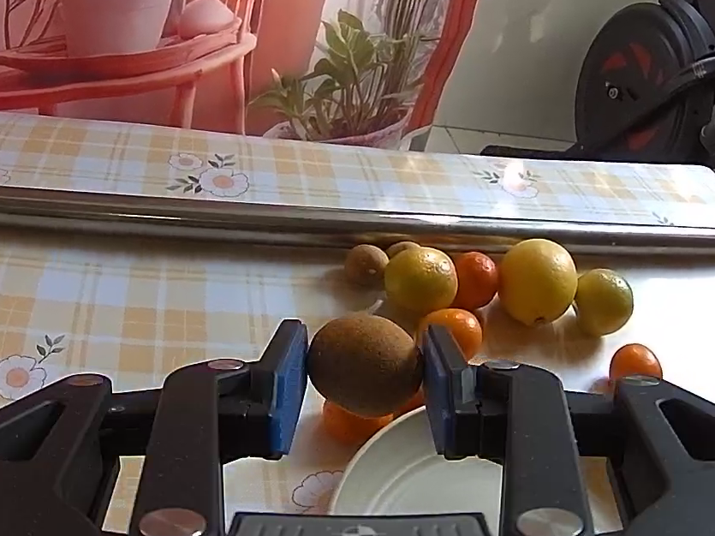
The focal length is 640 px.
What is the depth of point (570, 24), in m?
1.60
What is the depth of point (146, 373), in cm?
32.4
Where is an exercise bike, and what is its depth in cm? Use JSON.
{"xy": [660, 86], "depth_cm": 125.5}
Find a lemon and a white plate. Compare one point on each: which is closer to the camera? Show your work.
Lemon: at (536, 268), depth ≈ 40.4 cm
White plate: at (398, 473), depth ≈ 29.6 cm
Comparison: 29.6 < 40.4
Answer: white plate
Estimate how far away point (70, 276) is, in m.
0.37
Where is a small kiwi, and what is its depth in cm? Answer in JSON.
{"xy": [365, 364], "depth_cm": 13.7}
